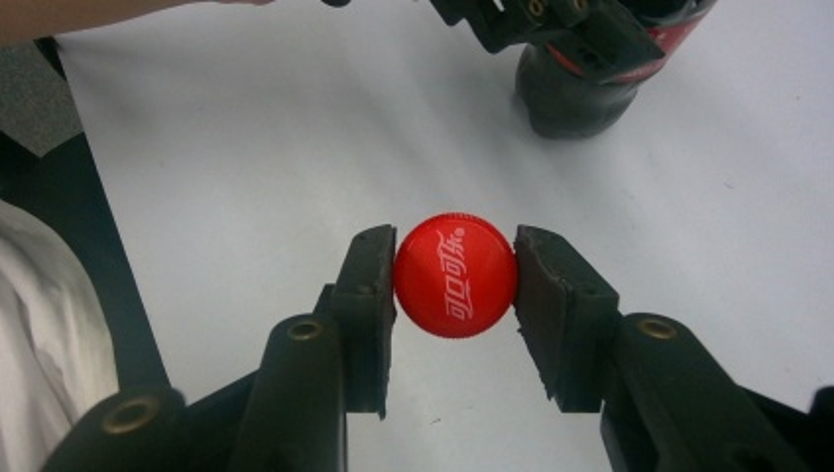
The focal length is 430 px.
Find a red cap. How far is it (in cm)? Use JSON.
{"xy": [455, 274], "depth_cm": 9.7}
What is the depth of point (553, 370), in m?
0.080
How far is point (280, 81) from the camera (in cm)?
27.1
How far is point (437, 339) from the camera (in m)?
0.228
